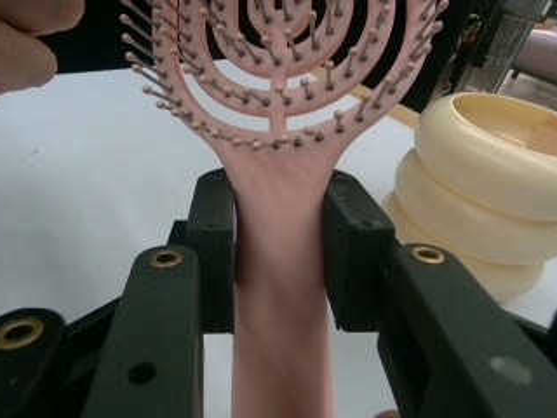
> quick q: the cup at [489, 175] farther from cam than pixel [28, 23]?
Yes.
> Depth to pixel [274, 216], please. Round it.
9 centimeters.
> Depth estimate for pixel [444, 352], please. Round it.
6 centimeters.
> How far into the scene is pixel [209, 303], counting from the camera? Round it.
8 centimeters.
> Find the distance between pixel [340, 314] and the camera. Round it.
9 centimeters.
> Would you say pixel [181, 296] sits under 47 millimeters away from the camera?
No.
